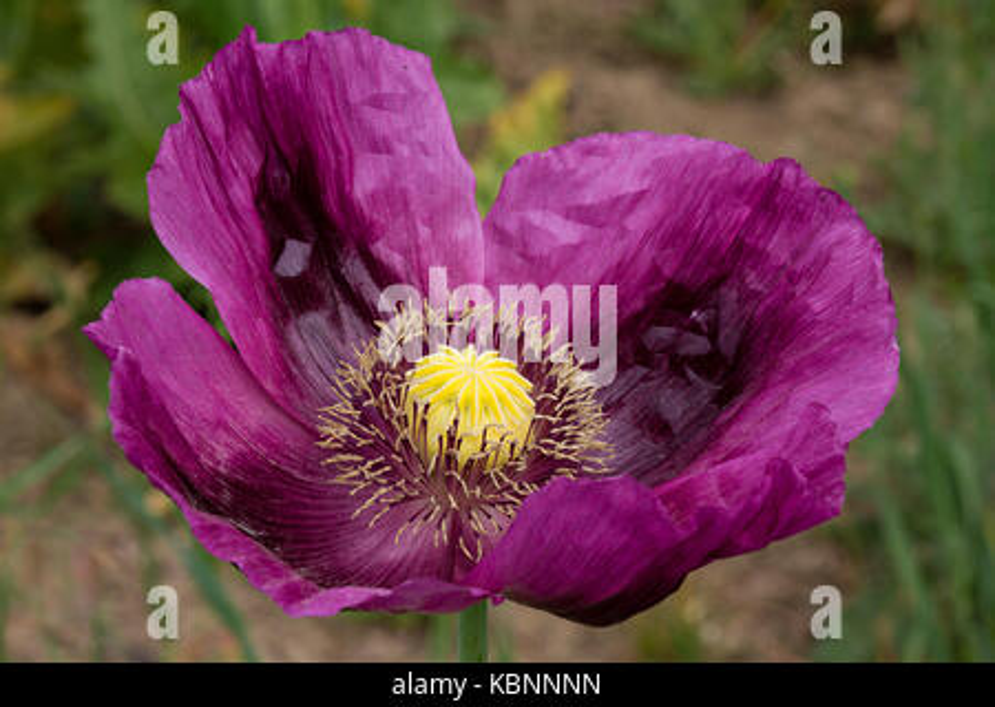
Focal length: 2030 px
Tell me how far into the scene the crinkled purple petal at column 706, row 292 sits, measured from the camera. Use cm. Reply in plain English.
From the viewpoint of this photo, the crinkled purple petal at column 706, row 292 is 27.5 cm away.
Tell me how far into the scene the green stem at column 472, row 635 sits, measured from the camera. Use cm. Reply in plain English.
From the viewpoint of this photo, the green stem at column 472, row 635 is 23.7 cm away.
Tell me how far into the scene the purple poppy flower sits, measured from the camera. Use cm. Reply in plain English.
From the viewpoint of this photo, the purple poppy flower is 26.8 cm away.
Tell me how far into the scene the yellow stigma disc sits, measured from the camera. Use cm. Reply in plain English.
From the viewpoint of this photo, the yellow stigma disc is 26.0 cm away.
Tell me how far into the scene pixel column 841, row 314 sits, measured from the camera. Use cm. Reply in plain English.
From the viewpoint of this photo, pixel column 841, row 314 is 25.0 cm away.
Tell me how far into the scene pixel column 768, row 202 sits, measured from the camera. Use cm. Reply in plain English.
From the viewpoint of this photo, pixel column 768, row 202 is 26.3 cm away.
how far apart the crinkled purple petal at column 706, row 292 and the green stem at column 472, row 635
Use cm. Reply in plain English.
The green stem at column 472, row 635 lies at a distance from the crinkled purple petal at column 706, row 292 of about 6.4 cm.
